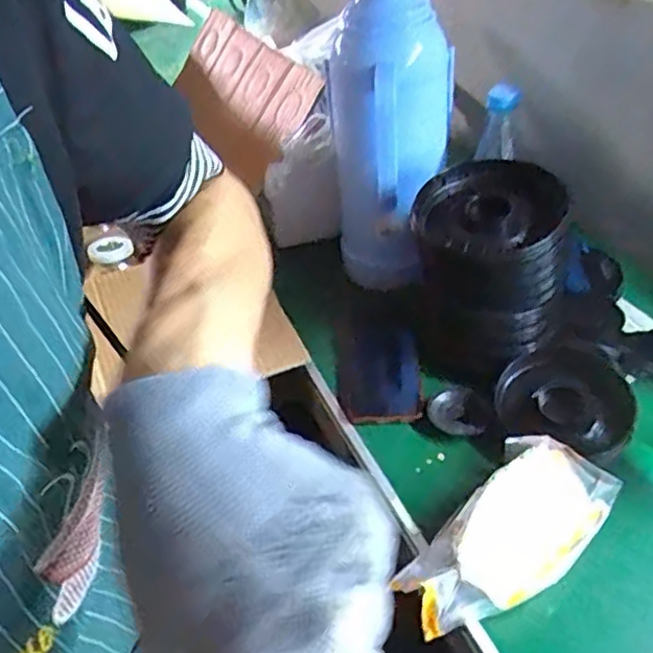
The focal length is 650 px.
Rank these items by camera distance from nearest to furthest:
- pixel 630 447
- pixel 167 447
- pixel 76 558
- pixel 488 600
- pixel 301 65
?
pixel 167 447
pixel 76 558
pixel 488 600
pixel 630 447
pixel 301 65

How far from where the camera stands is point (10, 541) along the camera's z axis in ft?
0.76

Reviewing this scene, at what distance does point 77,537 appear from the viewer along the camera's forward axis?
0.28 meters

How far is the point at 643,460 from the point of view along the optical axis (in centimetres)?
60.6

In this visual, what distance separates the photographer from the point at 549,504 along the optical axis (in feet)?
1.72

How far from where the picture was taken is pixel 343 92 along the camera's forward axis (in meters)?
0.70

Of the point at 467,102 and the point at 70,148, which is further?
the point at 467,102

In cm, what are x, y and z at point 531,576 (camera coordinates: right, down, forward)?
(14.9, 18.2, 48.5)

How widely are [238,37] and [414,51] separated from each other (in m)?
0.43

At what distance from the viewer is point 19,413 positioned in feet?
0.75

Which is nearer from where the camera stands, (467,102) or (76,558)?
(76,558)

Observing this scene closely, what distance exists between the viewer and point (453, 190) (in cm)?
65.2

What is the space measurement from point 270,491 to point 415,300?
0.61 metres

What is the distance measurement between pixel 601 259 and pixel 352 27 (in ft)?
1.20

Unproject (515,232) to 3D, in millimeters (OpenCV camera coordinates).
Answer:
(176, -88, 615)

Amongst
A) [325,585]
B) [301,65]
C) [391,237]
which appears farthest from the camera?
[301,65]

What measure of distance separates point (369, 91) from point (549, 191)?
20.4 centimetres

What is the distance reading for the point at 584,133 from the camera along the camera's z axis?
2.440 feet

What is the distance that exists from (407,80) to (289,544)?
58.2 centimetres

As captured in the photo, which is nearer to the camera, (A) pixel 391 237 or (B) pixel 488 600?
(B) pixel 488 600

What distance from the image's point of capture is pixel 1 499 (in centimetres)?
22.2

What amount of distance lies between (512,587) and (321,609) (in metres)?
0.34

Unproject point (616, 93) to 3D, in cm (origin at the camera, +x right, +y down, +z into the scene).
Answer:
(28.1, -22.6, 64.0)
